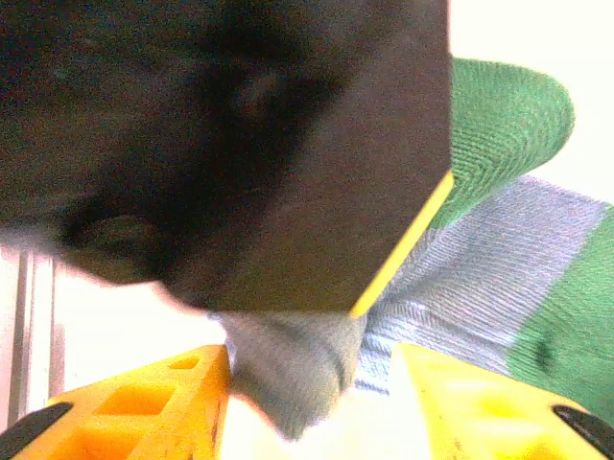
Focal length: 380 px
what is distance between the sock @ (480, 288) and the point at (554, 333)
2.2cm

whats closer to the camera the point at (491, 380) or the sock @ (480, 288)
The point at (491, 380)

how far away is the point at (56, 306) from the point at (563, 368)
17.8cm

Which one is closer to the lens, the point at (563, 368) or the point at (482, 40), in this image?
The point at (563, 368)

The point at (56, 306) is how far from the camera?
15.0cm

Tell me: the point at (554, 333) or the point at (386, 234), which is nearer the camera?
The point at (386, 234)

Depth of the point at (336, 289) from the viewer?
6.5cm

